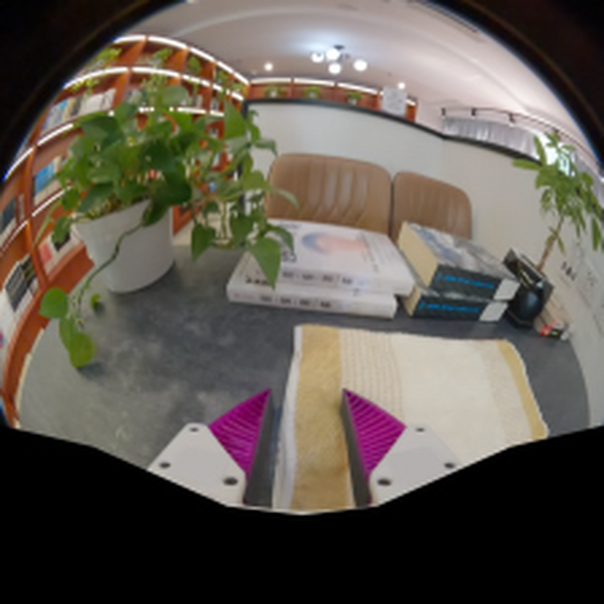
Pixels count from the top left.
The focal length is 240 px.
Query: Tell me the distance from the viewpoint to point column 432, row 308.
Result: Roughly 286 mm from the viewpoint.
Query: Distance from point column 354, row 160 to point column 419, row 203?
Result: Approximately 308 mm.
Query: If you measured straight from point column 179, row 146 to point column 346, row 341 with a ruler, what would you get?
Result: roughly 294 mm
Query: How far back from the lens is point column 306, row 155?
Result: Roughly 657 mm.
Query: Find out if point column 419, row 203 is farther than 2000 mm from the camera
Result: No
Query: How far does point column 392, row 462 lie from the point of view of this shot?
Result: Approximately 72 mm.
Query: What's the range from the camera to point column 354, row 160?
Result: The camera is 662 mm from point column 354, row 160.
